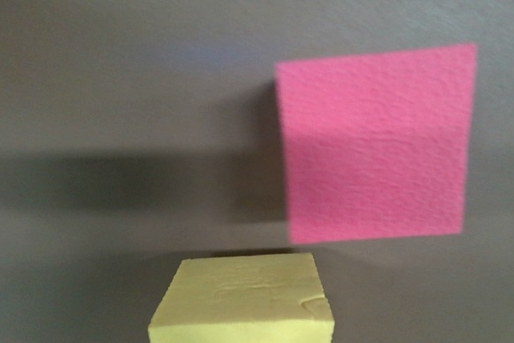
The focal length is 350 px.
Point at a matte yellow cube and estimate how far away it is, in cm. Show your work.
Pixel: (242, 327)
Edge pixels: (150, 340), (330, 340)
Size in pixels = 330 - 150 = 180 px
Physical size: about 5.8 cm
Distance from the camera = focal length * physical size / size in pixels = 350 * 5.8 / 180 = 11.3 cm
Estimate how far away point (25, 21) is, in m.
0.16
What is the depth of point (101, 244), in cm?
18.9
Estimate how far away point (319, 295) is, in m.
0.12
